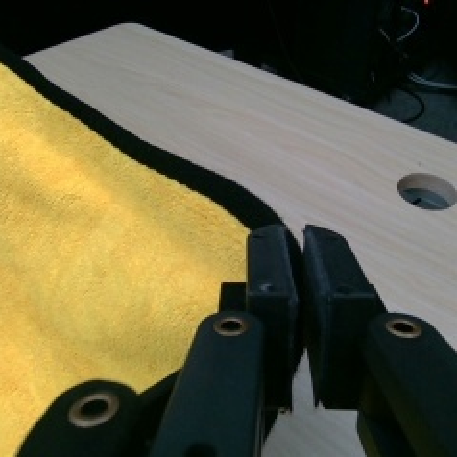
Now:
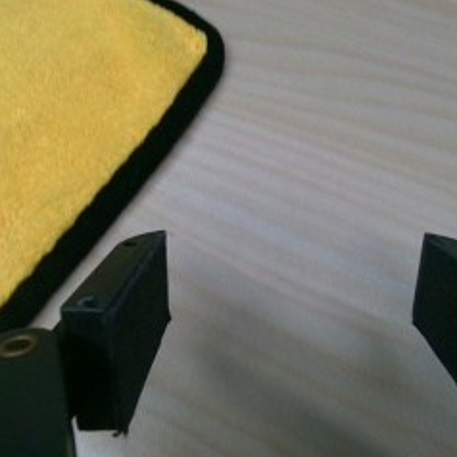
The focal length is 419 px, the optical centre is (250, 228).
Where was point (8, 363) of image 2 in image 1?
on the gripper
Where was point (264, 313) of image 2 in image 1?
out of view
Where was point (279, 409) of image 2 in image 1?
out of view
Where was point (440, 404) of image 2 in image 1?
out of view
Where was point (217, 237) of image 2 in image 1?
out of view
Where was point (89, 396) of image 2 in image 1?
on the gripper
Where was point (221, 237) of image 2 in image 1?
out of view
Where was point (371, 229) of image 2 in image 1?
out of view
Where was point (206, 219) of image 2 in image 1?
out of view
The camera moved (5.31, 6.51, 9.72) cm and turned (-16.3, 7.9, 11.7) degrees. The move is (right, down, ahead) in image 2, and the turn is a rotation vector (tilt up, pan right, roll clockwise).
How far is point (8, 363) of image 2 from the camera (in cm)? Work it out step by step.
Same point in image 1: it moves with the camera, so can't triangulate
Estimated depth ≈ 6.0 cm
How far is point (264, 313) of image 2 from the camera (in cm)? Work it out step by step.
Same point in image 1: out of view, so can't triangulate
Estimated depth ≈ 12.2 cm
